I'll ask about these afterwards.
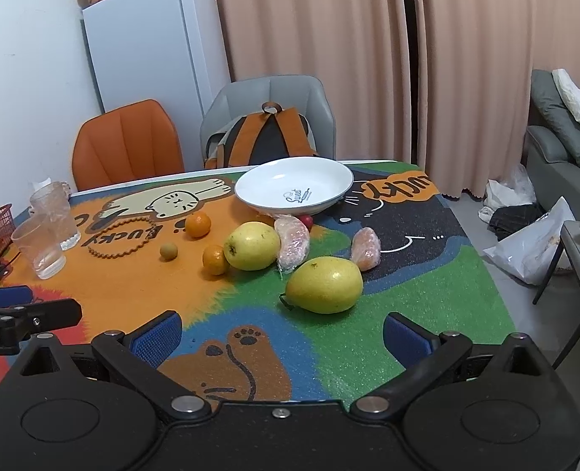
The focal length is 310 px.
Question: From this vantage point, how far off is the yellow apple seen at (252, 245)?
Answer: Its depth is about 37.4cm.

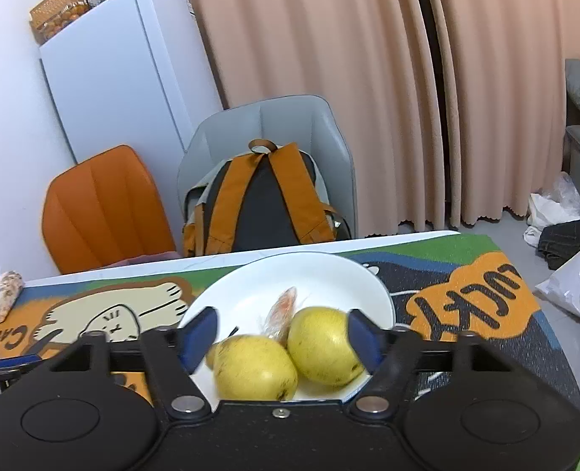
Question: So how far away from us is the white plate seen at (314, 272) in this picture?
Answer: Roughly 33.8cm from the viewpoint.

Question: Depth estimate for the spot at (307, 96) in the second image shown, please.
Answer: Somewhere near 72.4cm.

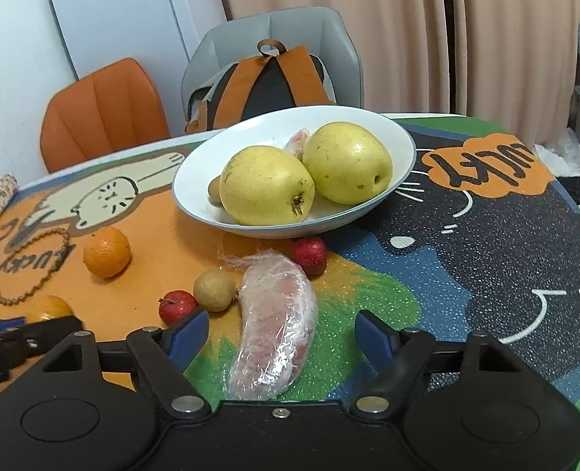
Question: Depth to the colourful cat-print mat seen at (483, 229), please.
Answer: About 20.3cm from the camera.

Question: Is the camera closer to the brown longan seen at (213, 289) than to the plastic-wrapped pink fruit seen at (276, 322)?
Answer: no

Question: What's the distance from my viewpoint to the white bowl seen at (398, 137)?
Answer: About 25.0cm.

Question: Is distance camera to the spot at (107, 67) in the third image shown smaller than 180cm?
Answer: yes

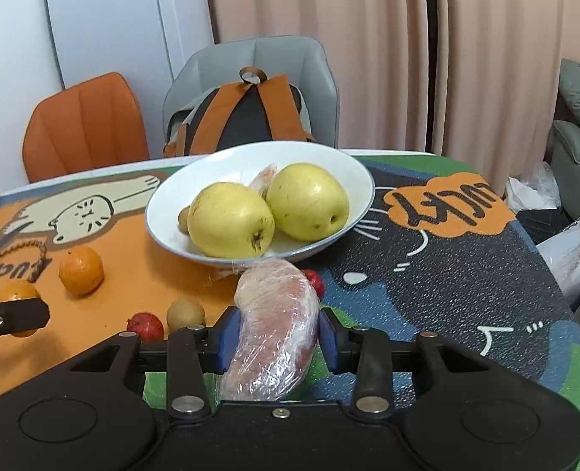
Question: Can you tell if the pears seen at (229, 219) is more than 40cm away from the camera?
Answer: no

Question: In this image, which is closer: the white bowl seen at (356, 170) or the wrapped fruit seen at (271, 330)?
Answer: the wrapped fruit

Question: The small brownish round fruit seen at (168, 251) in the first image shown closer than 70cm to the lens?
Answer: yes

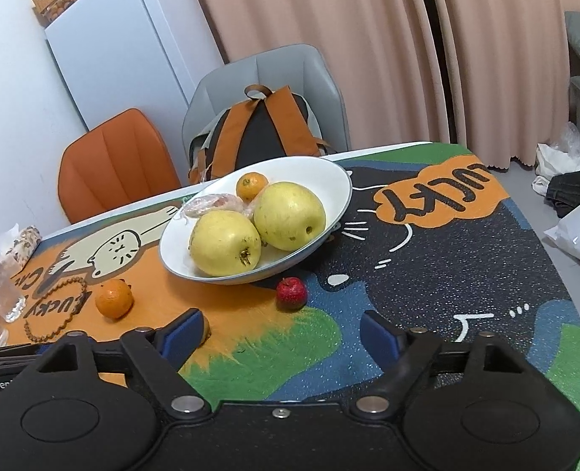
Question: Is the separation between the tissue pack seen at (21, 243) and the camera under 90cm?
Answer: yes

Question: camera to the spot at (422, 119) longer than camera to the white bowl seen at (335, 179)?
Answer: yes

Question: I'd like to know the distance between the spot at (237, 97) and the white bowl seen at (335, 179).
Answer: Looks like 61.7cm.

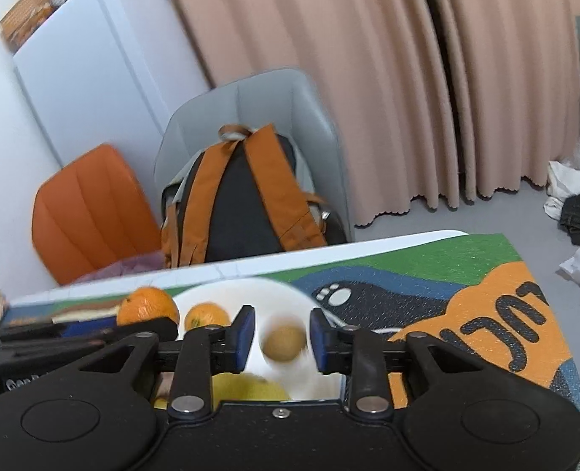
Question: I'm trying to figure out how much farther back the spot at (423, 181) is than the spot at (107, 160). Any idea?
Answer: The gap is 53.1cm.

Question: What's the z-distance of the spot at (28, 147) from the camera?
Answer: Around 82.9cm.

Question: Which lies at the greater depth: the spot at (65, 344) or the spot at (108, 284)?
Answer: The spot at (108, 284).

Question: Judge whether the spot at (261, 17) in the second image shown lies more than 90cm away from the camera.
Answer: yes

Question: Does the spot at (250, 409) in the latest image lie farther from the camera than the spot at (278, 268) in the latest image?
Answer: no

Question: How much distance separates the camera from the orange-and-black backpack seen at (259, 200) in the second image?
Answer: About 67.1cm.

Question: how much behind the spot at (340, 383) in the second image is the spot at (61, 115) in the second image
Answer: The spot at (61, 115) in the second image is 70.7cm farther back.

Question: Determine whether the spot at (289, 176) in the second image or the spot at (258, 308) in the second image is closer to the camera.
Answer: Should be the spot at (258, 308) in the second image.

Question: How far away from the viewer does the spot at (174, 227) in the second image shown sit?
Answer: Roughly 106.9cm from the viewpoint.

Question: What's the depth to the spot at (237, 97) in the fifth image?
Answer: It's roughly 80.6cm from the lens.

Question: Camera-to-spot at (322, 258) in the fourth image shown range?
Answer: 25.2cm, roughly.

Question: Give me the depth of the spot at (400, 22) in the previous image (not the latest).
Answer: Estimated at 108.2cm.

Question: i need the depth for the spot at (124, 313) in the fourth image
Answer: 21.8cm.

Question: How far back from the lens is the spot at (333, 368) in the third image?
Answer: Depth: 15.3cm.

